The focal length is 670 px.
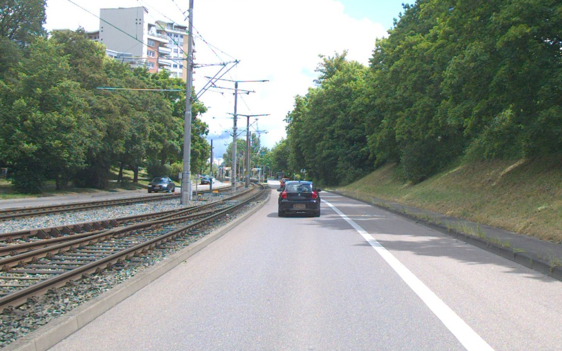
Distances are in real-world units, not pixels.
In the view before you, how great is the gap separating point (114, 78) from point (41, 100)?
752 inches

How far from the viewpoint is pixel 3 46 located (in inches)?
1976

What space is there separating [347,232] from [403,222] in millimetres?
5631

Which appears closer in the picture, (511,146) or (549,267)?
(549,267)

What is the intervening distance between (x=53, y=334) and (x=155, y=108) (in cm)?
6287

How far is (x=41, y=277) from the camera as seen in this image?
1075cm

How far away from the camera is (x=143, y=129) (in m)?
61.3

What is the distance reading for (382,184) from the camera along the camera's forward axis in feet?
199

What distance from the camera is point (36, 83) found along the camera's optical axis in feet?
150

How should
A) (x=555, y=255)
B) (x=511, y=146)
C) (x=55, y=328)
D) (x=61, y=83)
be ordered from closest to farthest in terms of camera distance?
(x=55, y=328), (x=555, y=255), (x=511, y=146), (x=61, y=83)

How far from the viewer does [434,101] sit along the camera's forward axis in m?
43.9

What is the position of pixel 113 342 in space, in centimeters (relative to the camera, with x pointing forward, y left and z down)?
(631, 155, 148)

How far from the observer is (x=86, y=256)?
13558mm

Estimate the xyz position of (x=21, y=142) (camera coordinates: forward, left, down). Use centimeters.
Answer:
(4249, 1600, -195)

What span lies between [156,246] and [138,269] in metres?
4.42

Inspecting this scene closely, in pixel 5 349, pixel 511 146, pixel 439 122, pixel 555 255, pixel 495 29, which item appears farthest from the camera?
pixel 439 122

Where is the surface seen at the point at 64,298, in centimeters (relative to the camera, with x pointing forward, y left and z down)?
(856, 269, 147)

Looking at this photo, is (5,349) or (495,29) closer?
(5,349)

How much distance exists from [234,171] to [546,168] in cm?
4444

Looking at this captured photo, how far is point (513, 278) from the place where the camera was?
10.3 m

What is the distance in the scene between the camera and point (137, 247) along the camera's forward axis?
1539cm

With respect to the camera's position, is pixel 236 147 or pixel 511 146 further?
pixel 236 147

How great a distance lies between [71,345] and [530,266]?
8.44m
